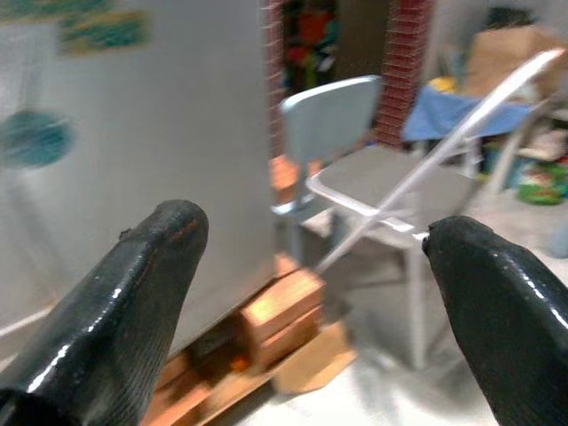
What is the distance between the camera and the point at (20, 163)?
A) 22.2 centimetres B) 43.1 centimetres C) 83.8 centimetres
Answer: B) 43.1 centimetres
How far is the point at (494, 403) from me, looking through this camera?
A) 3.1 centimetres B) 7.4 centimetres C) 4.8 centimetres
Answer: B) 7.4 centimetres
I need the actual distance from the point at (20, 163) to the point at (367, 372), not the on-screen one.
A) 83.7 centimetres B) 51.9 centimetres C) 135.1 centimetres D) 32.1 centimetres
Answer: A) 83.7 centimetres
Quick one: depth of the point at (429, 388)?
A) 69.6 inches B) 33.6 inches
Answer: B) 33.6 inches
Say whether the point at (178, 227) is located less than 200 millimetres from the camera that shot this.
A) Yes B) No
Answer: A) Yes
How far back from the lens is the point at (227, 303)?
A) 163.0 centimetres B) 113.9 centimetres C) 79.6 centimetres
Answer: C) 79.6 centimetres
